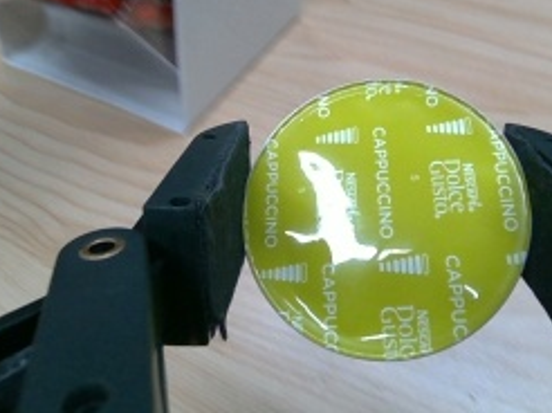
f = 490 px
### Which is the more distant of the round yellow-green foil-lidded coffee capsule and the box? Format: JSON
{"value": "box"}

